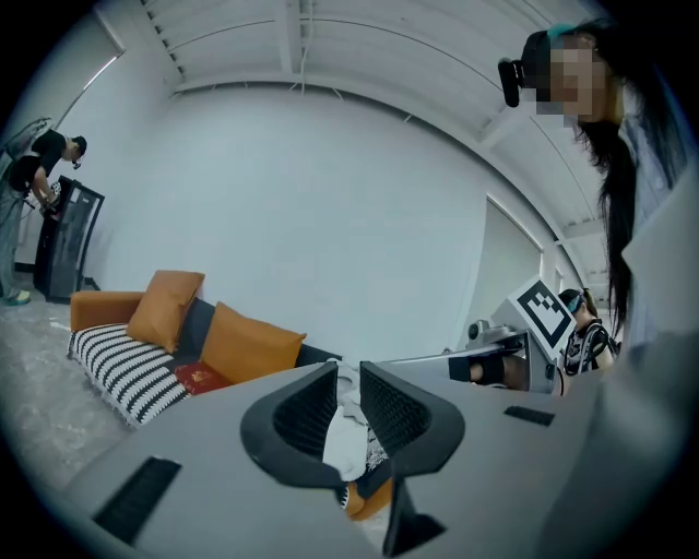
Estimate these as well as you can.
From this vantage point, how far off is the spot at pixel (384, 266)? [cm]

Roughly 105.4 cm from the viewpoint.

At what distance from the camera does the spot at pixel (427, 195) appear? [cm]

It's about 112.4 cm away.

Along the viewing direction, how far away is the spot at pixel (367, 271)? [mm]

It's about 1038 mm away.

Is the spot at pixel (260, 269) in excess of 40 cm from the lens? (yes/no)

Yes.

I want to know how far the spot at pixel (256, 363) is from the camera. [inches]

Roughly 27.1 in from the viewpoint.

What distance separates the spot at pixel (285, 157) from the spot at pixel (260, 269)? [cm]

That's roughly 83.5 cm.

